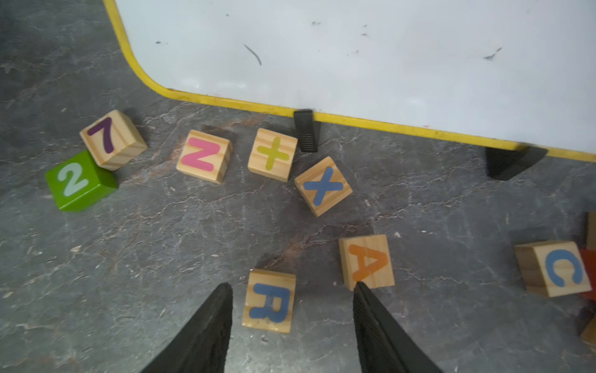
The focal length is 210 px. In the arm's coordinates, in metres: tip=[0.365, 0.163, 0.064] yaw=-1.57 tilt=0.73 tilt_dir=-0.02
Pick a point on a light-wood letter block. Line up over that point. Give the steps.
Light-wood letter block: at (365, 250)
Spot straight below the gripper: (293, 283)
Gap right in the picture ≈ 0.047 m
Gap up in the picture ≈ 0.019 m
Picture right, in the arm's axes = (cos(yaw), sin(yaw)) = (cos(-1.57), sin(-1.57)) = (0.001, -1.000)
Picture up, in the arm's axes = (-sin(yaw), cos(yaw)) = (1.000, 0.001)
Move = gap right × picture right + gap up × picture up = 0.047 × (0.001, -1.000) + 0.019 × (1.000, 0.001) = (0.019, -0.047) m
Goal = tip + move = (0.365, 0.163) + (0.019, -0.047) = (0.384, 0.116) m
Distance to move = √(0.019² + (-0.047)²) = 0.051 m
Lined up before the move (within 0.02 m)? 0.051 ≥ 0.02, so no
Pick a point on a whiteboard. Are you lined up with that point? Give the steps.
Whiteboard: at (392, 61)
Spot straight below the gripper: (293, 283)
Gap right in the picture ≈ 0.055 m
Gap up in the picture ≈ 0.118 m
Picture right, in the arm's axes = (cos(yaw), sin(yaw)) = (cos(-1.57), sin(-1.57)) = (0.001, -1.000)
Picture up, in the arm's axes = (-sin(yaw), cos(yaw)) = (1.000, 0.001)
Move = gap right × picture right + gap up × picture up = 0.055 × (0.001, -1.000) + 0.118 × (1.000, 0.001) = (0.118, -0.055) m
Goal = tip + move = (0.365, 0.163) + (0.118, -0.055) = (0.483, 0.108) m
Distance to move = √(0.118² + (-0.055)²) = 0.130 m
Lined up (within 0.02 m)? 0.130 ≥ 0.02, so no
